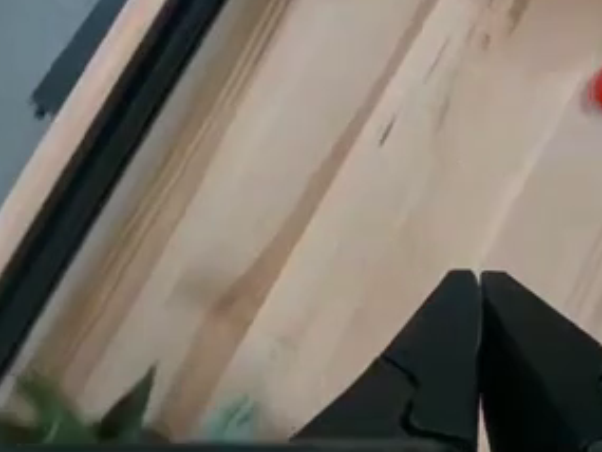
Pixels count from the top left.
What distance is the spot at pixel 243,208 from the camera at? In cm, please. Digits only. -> 35.7
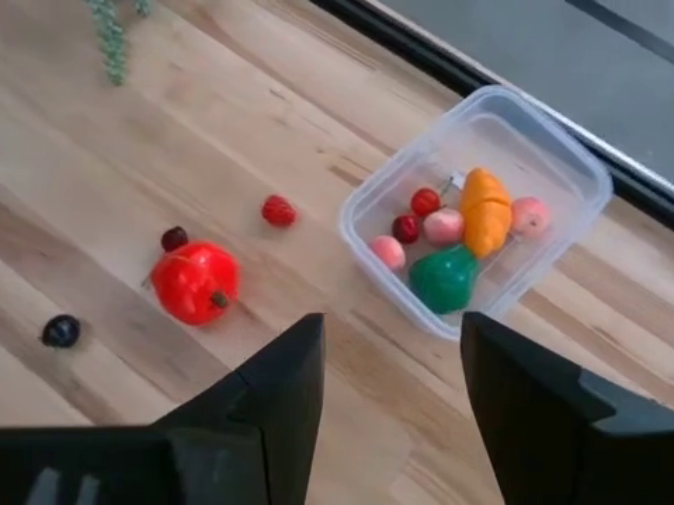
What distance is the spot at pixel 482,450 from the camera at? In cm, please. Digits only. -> 33.1
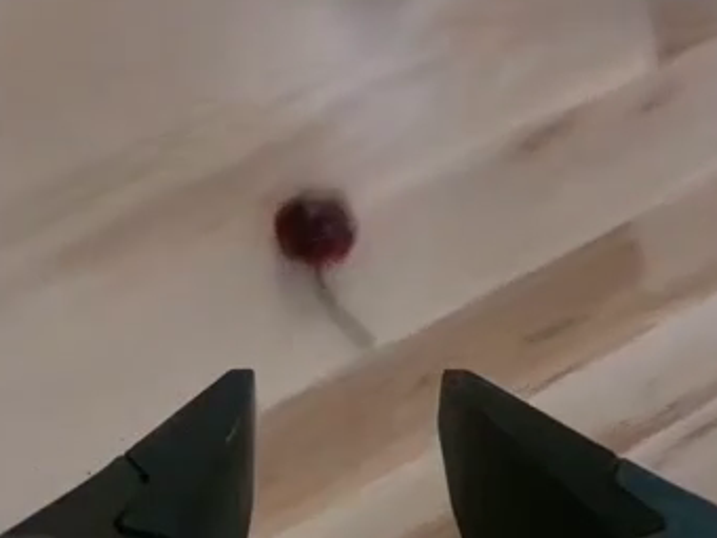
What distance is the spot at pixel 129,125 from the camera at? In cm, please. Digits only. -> 16.7
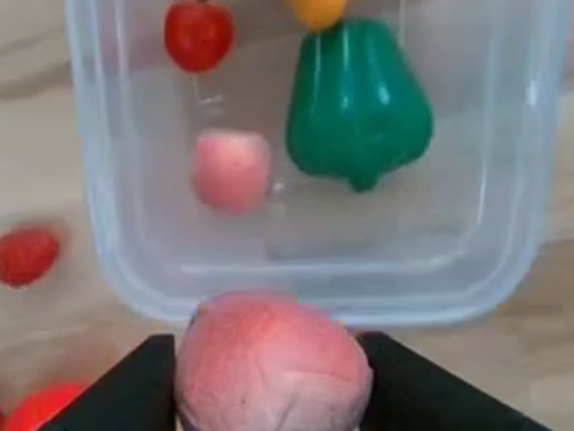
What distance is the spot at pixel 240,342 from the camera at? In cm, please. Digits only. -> 9.3
